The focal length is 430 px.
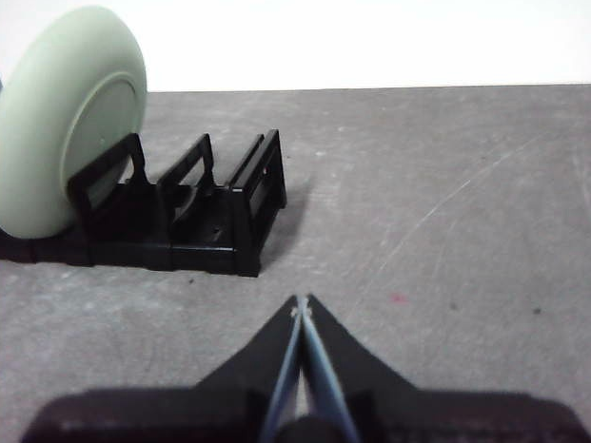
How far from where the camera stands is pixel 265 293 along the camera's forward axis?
32.1cm

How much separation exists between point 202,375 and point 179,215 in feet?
0.52

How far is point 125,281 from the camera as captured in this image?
0.34 metres

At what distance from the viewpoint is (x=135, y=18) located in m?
0.76

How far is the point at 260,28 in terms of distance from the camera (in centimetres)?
73.4

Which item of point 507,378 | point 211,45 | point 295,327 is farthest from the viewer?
point 211,45

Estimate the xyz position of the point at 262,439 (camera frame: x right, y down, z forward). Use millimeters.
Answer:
(-5, 35, 69)

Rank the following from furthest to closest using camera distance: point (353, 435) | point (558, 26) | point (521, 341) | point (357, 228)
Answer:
point (558, 26)
point (357, 228)
point (521, 341)
point (353, 435)

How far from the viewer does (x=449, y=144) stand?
1.708 ft

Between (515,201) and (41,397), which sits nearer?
(41,397)

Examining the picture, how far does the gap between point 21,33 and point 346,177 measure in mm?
726

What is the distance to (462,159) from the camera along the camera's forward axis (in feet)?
1.58

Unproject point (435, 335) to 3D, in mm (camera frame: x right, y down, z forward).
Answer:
(89, 73, 274)

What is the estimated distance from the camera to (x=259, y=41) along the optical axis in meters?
0.75

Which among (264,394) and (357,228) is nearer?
(264,394)

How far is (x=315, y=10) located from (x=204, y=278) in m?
0.55

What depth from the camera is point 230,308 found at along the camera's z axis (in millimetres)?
310

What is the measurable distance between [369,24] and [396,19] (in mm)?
43

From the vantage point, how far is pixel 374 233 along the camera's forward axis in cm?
37.4

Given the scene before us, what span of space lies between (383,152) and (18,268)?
39.0 cm

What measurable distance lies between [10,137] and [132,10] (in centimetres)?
58.3

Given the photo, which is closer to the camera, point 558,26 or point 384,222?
point 384,222

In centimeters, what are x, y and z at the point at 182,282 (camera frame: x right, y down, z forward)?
(-8.9, 4.8, 33.9)
